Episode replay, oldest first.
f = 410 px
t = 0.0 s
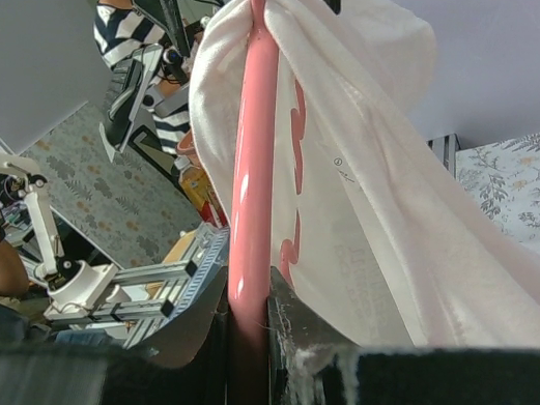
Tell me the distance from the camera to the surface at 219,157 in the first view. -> About 0.155 m from the camera.
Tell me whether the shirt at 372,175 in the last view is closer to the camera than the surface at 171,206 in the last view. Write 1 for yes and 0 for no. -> 1
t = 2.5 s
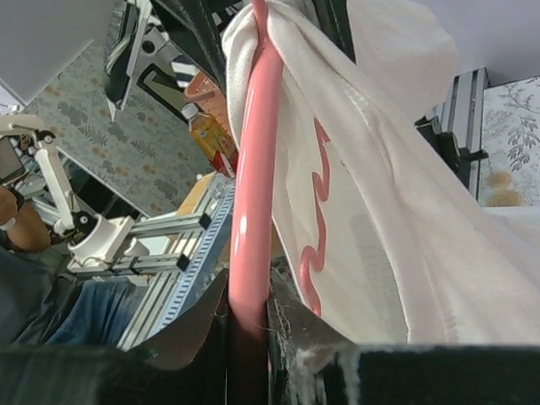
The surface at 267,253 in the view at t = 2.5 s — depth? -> Roughly 0.114 m.
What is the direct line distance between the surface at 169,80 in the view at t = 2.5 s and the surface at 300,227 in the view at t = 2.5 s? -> Approximately 2.119 m.
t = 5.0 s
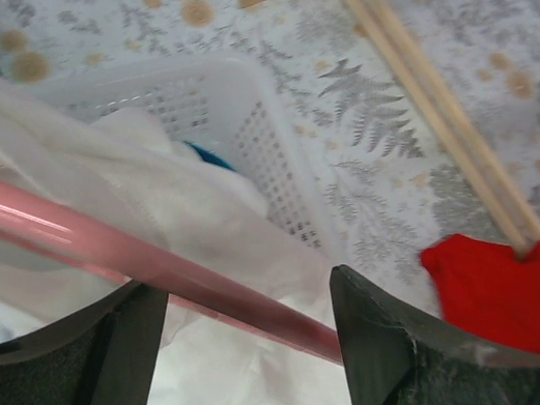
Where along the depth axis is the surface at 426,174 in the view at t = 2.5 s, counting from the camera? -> It's about 0.161 m away.
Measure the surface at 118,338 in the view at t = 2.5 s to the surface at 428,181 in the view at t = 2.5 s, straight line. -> About 1.073 m apart.
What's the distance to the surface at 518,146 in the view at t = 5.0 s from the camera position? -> Close to 0.529 m.
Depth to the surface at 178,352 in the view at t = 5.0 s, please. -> Roughly 0.265 m.
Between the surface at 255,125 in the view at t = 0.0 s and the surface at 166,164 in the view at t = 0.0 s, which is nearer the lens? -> That's the surface at 255,125 in the view at t = 0.0 s.
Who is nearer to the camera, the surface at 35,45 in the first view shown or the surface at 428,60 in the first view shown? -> Closer: the surface at 428,60 in the first view shown
